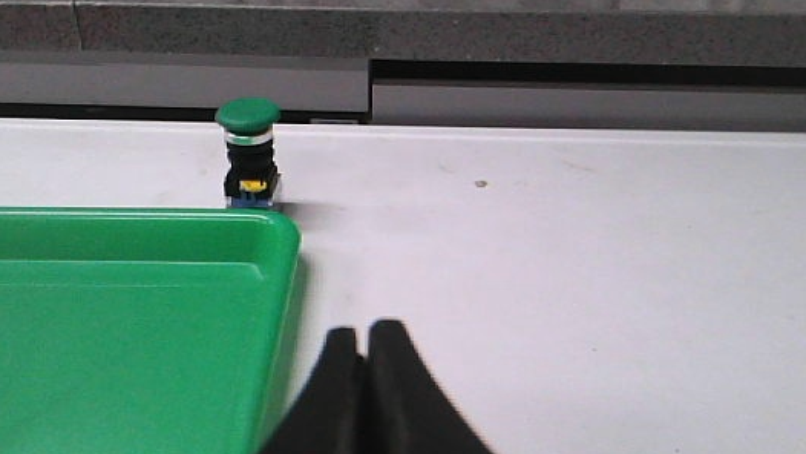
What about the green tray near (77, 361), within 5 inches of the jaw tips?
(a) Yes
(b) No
(b)

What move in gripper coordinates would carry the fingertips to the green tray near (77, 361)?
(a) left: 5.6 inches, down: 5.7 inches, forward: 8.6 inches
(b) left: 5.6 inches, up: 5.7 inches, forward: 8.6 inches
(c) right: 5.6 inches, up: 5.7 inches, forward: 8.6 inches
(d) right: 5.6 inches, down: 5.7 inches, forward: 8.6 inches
(a)

